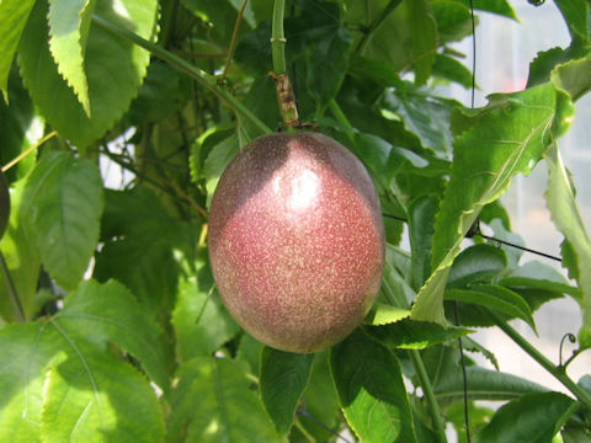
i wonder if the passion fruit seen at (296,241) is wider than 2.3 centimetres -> yes
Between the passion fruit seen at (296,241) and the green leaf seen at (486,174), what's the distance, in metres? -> 0.064 metres
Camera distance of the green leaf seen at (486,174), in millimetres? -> 309 millimetres
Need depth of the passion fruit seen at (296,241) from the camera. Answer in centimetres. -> 32.9 centimetres
